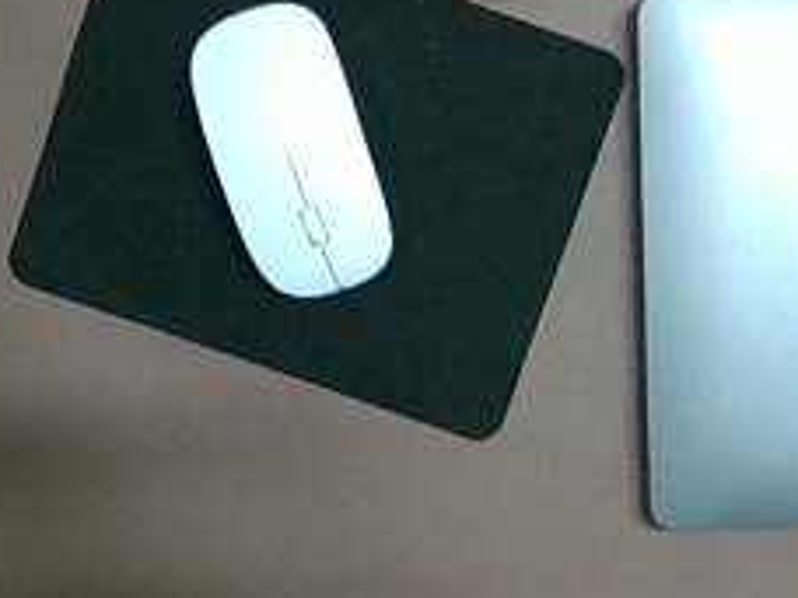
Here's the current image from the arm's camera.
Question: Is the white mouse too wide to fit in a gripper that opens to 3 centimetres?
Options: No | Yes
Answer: Yes

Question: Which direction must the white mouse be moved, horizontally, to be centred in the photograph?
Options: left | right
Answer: right

